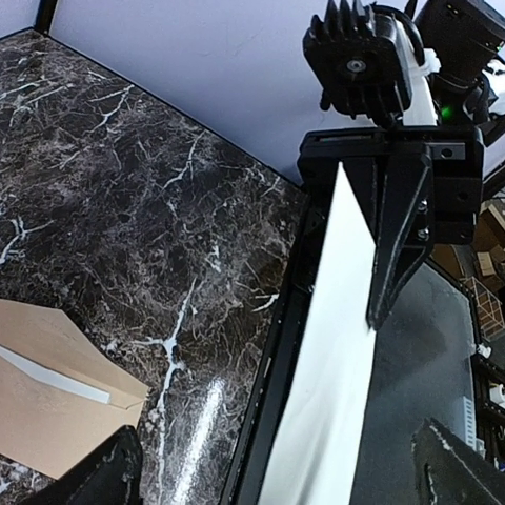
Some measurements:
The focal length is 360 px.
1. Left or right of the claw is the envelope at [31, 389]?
left
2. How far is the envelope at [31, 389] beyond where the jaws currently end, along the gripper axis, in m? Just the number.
0.134
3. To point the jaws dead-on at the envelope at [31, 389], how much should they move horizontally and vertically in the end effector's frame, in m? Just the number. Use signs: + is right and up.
(-0.230, -0.141)
